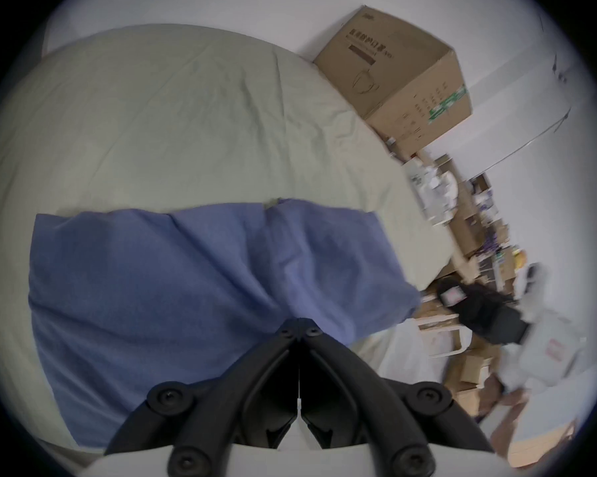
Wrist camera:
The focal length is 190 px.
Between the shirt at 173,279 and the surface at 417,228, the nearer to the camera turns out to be the shirt at 173,279.
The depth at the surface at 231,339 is 126 mm.
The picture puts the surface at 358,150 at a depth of 419 mm.
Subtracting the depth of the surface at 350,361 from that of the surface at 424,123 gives 587 mm.
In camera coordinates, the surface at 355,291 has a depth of 179 mm.
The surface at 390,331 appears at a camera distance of 250 mm.
